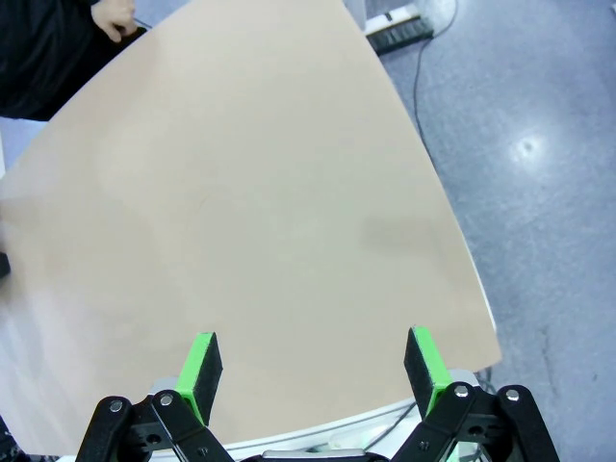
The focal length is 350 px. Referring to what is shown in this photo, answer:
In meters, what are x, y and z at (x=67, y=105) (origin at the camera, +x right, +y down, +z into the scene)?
(-0.393, -0.218, 0.447)

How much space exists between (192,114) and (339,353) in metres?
0.344

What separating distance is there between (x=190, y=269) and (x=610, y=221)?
4.989ft

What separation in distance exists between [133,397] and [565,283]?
1448 millimetres

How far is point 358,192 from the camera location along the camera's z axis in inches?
14.71

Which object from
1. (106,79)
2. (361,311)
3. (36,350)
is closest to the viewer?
(361,311)

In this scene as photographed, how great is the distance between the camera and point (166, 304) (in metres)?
0.438

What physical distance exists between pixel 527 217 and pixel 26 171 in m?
1.488

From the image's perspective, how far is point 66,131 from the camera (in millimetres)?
451

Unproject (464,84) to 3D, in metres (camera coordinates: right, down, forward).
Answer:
(0.589, -0.581, 1.139)

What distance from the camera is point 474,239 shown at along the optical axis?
118.7 cm

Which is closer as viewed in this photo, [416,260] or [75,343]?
[416,260]

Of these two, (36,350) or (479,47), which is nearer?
(36,350)

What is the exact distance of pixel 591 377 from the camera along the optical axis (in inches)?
43.33

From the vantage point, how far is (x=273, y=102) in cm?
38.2

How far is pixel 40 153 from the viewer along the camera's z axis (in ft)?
1.539

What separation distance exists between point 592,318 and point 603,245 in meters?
0.305

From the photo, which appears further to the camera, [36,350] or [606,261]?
[606,261]

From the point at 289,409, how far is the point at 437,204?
31.3 centimetres

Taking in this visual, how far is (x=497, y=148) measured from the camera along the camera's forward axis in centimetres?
113.7

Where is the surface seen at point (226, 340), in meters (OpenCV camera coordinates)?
(-0.104, 0.130, 0.425)

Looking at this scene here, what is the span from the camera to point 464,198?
3.882 ft

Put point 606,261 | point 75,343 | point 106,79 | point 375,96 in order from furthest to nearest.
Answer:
1. point 606,261
2. point 75,343
3. point 106,79
4. point 375,96
